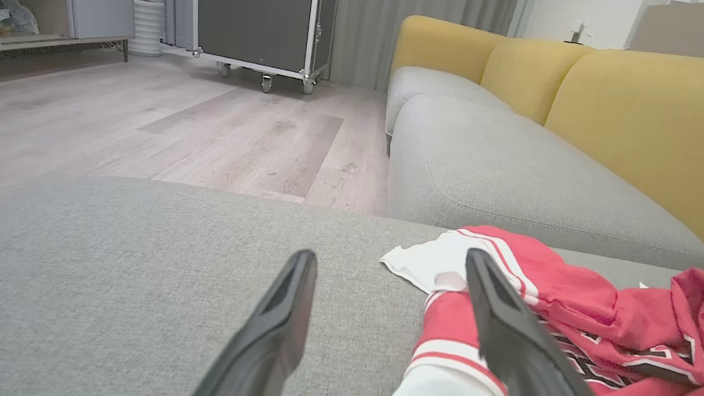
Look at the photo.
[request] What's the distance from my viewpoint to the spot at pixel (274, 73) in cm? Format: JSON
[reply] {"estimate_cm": 256}
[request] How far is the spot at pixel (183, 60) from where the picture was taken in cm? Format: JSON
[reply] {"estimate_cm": 306}
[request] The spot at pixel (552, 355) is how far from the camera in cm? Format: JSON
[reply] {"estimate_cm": 6}
